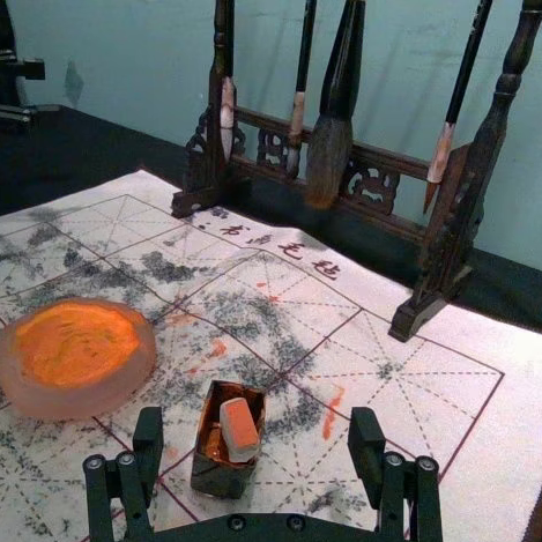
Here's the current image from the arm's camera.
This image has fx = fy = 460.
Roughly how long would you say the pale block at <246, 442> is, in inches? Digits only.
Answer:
1.0
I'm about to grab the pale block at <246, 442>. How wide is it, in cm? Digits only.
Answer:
1.4
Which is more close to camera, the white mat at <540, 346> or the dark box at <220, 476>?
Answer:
dark box
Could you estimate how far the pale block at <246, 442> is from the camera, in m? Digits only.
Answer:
0.172
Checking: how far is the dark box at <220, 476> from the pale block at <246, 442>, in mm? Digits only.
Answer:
36
